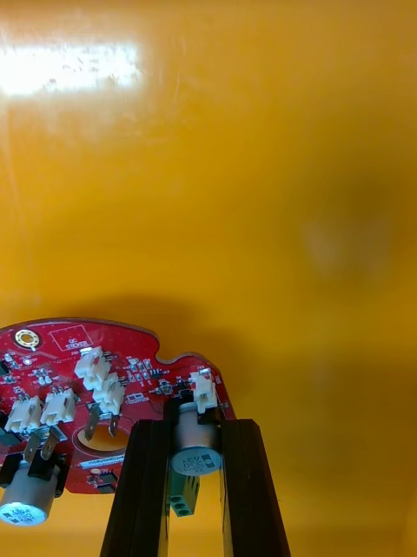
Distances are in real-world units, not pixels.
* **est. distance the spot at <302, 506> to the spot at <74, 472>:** 10.7 centimetres
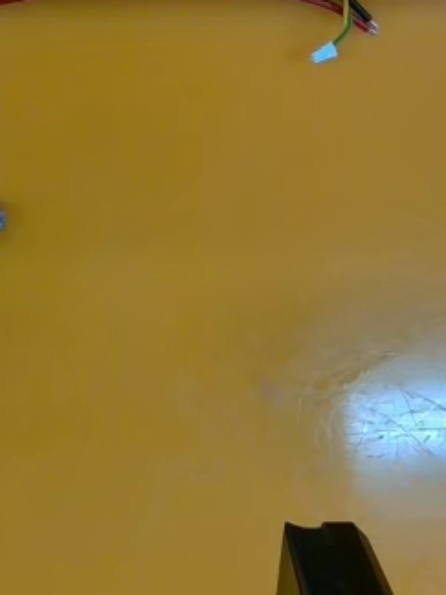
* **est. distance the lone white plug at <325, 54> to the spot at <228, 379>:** 10.2 centimetres
